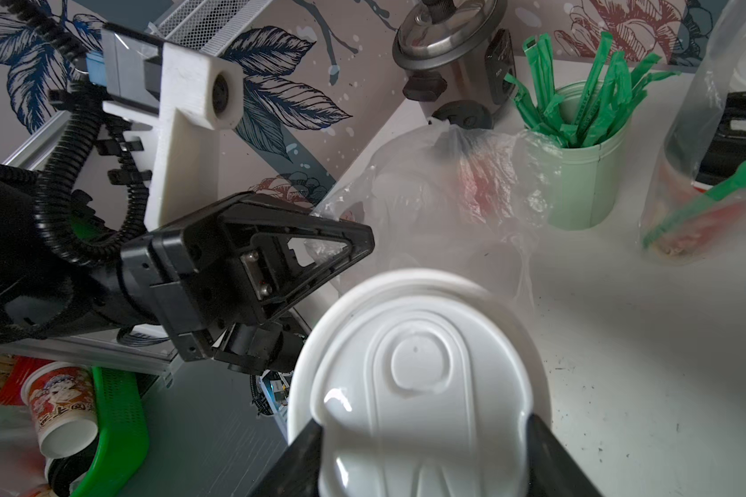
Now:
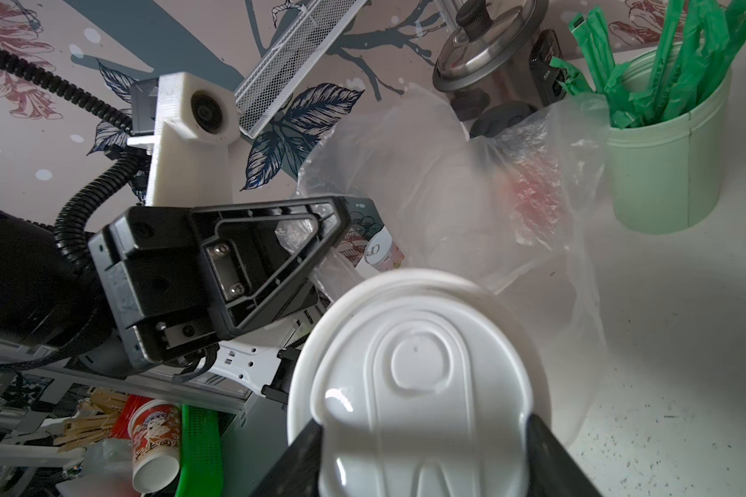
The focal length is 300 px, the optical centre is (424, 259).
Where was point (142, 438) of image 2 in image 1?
[45, 404]
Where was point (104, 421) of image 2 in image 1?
out of view
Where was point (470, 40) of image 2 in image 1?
[433, 21]
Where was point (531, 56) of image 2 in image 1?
[487, 52]
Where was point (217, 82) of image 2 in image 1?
[138, 0]
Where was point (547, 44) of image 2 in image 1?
[502, 43]
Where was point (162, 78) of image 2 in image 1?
moved
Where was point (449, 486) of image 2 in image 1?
moved
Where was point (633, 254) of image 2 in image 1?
[549, 245]
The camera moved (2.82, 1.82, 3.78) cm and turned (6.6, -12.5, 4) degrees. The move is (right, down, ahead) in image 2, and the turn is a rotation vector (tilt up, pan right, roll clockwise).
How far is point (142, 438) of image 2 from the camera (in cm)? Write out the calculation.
Match in image 1: (45, 404)
Lens distortion: small, but non-square pixels can throw off triangulation
Estimated depth: about 55.1 cm
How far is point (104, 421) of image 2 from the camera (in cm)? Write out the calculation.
Match in image 1: out of view, so can't triangulate
Estimated depth: about 62.5 cm
